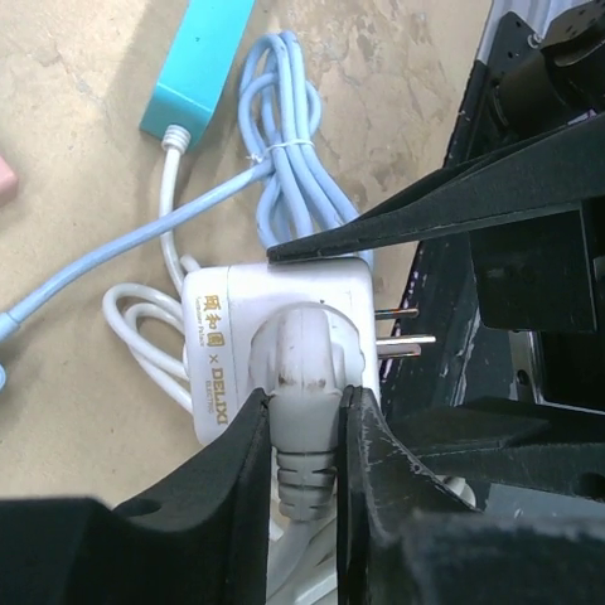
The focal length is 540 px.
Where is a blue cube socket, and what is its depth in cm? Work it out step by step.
Position in the image: (187, 91)
Opposite edges: (168, 53), (226, 77)
Apparent size = sqrt((226 - 168)^2 + (77 - 53)^2) = 63 px
Physical size: about 3.1 cm
Depth = focal length * physical size / apparent size = 540 * 3.1 / 63 = 26.6 cm
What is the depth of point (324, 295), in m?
0.157
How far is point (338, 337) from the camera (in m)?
0.150
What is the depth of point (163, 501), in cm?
7.7
